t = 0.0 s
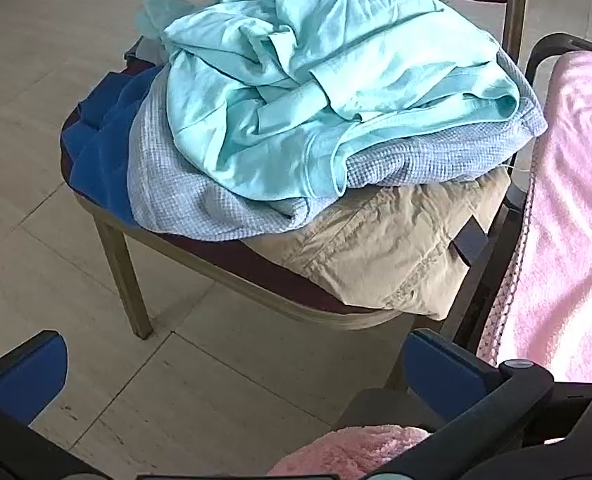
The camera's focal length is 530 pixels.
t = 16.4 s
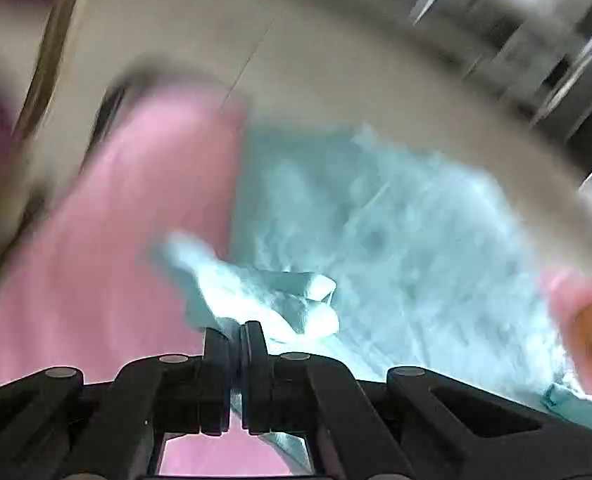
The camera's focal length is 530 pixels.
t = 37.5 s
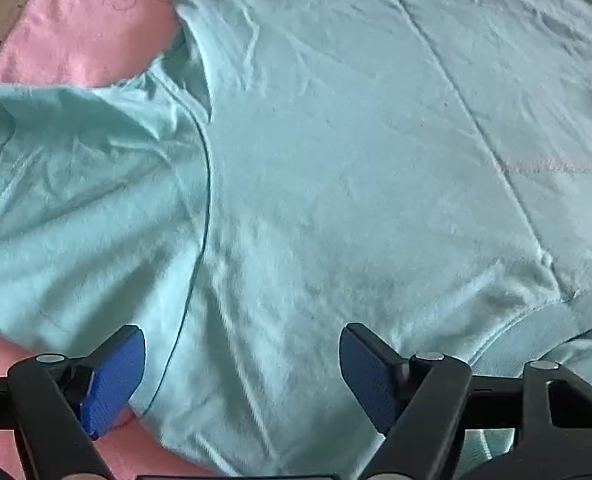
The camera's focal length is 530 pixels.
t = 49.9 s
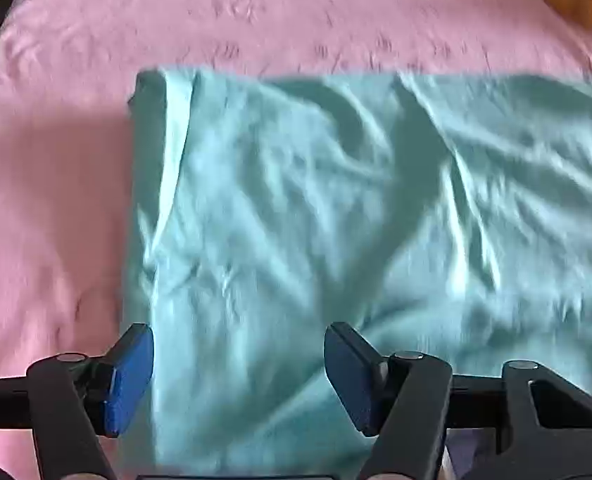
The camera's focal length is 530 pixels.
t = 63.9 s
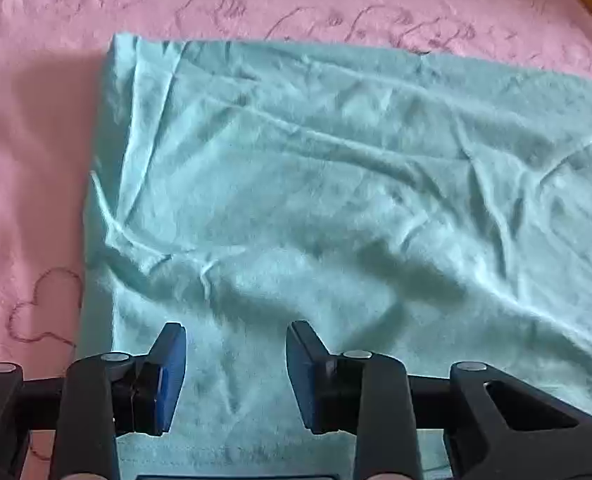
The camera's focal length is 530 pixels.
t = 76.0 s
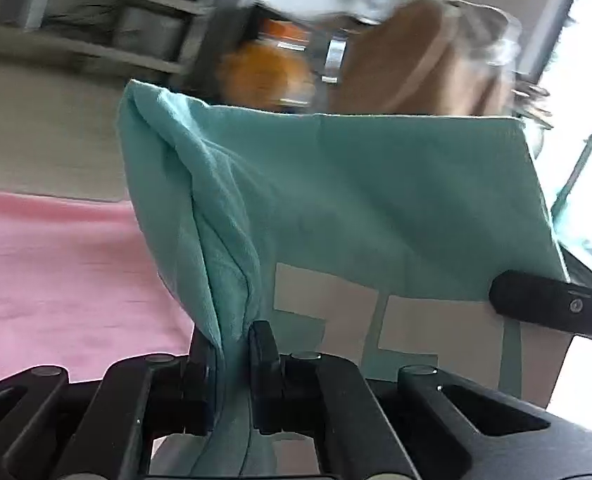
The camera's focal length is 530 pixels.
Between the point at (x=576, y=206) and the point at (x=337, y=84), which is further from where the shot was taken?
The point at (x=576, y=206).
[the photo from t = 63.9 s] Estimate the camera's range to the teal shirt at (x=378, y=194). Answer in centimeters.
24.8 cm.
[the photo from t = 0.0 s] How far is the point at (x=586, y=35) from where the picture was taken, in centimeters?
135.2 cm.
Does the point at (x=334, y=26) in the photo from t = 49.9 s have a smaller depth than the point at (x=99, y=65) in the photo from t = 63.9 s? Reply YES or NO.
NO.
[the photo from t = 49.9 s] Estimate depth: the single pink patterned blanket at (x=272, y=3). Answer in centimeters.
43.4 cm.
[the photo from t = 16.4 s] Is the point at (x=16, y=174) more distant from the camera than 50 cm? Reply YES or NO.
NO.
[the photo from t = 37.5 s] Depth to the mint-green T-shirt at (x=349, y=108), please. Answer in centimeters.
25.5 cm.
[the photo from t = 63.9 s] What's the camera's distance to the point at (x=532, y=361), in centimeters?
21.0 cm.
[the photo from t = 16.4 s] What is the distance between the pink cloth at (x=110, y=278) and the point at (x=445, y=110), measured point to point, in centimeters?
190.6 cm.
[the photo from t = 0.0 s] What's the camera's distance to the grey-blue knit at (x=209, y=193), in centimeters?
33.5 cm.
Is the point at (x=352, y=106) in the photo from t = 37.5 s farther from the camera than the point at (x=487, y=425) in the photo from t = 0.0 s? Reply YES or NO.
YES.
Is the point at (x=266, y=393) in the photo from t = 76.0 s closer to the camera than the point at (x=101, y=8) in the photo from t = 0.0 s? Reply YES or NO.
YES.
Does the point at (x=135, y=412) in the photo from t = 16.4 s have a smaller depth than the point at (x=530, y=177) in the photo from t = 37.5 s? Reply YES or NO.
YES.
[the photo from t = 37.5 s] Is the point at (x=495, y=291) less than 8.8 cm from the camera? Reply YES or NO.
NO.
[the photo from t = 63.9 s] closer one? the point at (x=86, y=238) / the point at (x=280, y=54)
The point at (x=86, y=238).
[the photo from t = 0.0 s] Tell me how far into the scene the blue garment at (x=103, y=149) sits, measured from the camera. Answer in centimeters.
40.1 cm.
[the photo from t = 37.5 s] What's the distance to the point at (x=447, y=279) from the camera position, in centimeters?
20.1 cm.
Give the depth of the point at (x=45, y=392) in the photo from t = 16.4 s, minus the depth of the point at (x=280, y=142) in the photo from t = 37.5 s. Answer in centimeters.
-15.8 cm.
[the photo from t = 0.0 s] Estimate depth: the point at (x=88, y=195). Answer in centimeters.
40.5 cm.
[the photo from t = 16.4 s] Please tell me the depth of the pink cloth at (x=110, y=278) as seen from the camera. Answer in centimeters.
34.7 cm.
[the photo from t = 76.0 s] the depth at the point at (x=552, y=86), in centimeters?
277.5 cm.
